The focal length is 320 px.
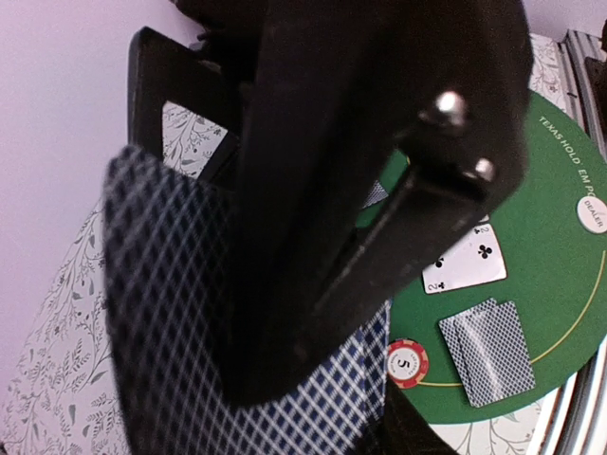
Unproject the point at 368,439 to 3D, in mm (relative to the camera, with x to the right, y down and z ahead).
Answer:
(16, 53, 66)

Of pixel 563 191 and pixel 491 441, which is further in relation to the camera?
pixel 563 191

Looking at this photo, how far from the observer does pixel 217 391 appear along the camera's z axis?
0.172 feet

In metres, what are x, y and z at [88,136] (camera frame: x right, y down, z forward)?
(-0.370, -0.152, 0.467)

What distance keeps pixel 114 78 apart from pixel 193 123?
17.7cm

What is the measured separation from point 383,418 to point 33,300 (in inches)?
24.22

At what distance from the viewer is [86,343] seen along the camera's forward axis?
37.1 cm

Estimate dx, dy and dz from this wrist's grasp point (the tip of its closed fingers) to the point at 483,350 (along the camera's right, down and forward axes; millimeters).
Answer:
(163, 62, 149)

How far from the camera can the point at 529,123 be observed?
13.37 inches

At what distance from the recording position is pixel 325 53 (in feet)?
0.10

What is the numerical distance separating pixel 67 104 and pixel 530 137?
688 millimetres

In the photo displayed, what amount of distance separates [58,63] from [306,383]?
0.58 metres

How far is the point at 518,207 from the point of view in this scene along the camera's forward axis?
0.969 ft

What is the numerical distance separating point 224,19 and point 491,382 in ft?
1.01

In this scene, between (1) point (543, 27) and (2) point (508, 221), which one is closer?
(2) point (508, 221)

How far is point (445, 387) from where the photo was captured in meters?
0.24

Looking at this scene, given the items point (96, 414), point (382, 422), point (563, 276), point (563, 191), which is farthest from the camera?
point (96, 414)

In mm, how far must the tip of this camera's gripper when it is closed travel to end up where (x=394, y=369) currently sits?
171

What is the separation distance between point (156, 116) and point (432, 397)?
0.29 metres

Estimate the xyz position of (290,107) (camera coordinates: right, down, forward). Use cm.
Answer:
(-0.1, -1.3, 3.4)

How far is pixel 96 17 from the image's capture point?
397 mm

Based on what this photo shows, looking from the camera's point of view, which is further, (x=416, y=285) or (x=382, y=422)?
(x=416, y=285)

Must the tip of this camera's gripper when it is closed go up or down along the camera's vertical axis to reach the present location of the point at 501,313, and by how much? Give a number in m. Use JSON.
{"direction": "down", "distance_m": 0.031}

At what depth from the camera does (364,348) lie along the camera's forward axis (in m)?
0.07

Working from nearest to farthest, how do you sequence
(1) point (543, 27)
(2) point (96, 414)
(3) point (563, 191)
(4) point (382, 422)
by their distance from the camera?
(4) point (382, 422)
(3) point (563, 191)
(2) point (96, 414)
(1) point (543, 27)

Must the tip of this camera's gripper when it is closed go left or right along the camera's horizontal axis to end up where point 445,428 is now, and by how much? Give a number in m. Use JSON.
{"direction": "right", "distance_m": 0.125}

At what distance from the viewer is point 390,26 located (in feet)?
0.09
